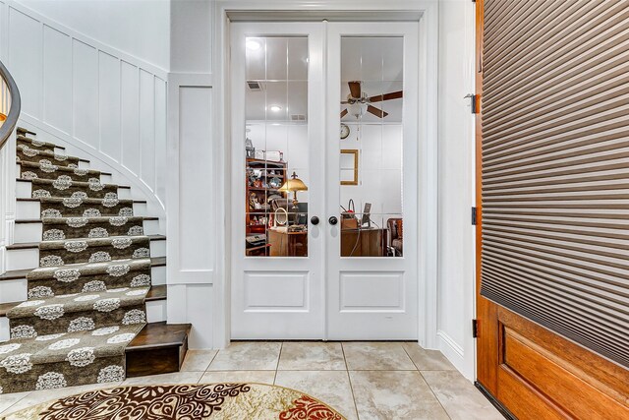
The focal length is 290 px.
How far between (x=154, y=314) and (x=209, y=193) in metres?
0.97

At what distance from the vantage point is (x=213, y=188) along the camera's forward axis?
213 cm

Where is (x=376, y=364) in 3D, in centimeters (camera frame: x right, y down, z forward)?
(42, 105, 195)

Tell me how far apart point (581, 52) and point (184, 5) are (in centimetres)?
234

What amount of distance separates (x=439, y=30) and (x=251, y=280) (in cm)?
240

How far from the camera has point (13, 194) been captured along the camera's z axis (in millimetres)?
2180

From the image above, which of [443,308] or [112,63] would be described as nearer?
[443,308]

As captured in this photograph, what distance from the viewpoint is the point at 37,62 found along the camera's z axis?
11.5 feet

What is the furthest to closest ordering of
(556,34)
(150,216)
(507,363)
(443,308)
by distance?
(150,216) > (443,308) > (507,363) > (556,34)

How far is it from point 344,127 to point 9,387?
2.63 m

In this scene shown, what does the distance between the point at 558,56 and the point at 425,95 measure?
3.70 feet

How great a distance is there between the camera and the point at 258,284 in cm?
231

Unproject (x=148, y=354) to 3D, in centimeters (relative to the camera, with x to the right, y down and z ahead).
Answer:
(-102, 89, 178)

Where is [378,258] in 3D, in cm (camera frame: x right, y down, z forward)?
(51, 38, 230)

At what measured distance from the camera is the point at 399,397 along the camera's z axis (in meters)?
1.61

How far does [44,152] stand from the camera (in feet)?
9.93

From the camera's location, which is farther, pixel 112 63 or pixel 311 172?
pixel 112 63

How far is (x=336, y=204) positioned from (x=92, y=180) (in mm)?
2804

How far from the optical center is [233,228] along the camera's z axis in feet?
7.52

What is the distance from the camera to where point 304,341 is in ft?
7.45

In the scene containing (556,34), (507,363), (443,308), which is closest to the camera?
(556,34)

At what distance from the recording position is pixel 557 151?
3.76 ft
